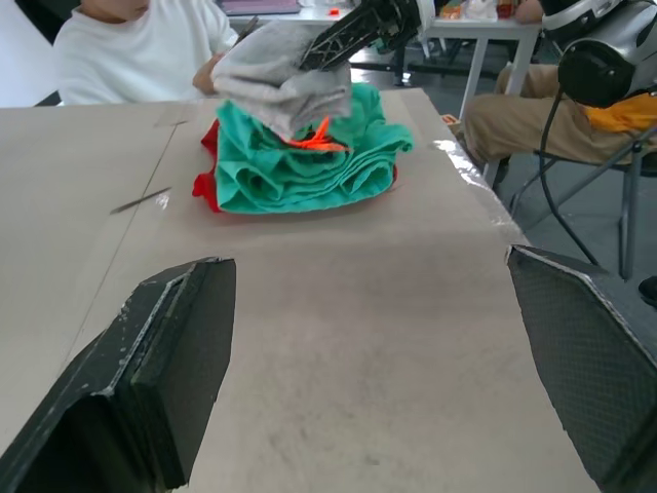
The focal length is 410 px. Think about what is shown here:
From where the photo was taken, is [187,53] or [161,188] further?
[187,53]

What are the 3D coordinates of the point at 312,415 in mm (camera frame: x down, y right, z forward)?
(107, -10, 253)

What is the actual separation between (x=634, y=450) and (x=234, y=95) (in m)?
0.36

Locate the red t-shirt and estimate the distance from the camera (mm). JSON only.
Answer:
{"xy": [208, 190], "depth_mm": 436}

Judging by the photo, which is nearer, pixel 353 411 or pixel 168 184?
pixel 353 411

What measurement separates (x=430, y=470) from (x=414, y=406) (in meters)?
0.04

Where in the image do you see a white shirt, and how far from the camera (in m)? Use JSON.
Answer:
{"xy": [132, 51], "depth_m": 0.846}

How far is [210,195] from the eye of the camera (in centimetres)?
43.4

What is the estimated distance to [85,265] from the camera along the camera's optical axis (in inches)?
14.77

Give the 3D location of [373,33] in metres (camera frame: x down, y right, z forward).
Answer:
(-0.170, 0.035, 0.323)

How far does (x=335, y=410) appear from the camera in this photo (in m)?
0.26

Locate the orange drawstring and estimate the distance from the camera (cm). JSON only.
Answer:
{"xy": [319, 133], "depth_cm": 42.4}

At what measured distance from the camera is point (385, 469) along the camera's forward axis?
227 millimetres

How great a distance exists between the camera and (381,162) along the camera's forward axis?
0.43 metres

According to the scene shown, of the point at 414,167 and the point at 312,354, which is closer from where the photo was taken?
the point at 312,354

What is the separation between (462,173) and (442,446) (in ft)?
1.07

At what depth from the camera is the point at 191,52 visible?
91.0 centimetres

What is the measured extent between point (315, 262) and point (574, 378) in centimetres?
29.2

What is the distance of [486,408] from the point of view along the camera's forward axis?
0.25 m

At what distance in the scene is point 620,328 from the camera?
0.06m
